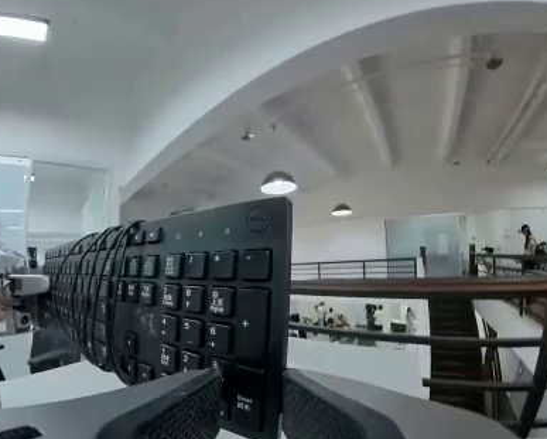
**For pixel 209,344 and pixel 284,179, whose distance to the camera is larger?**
pixel 284,179

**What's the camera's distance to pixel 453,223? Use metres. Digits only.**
4.87

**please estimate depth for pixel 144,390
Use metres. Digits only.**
0.06

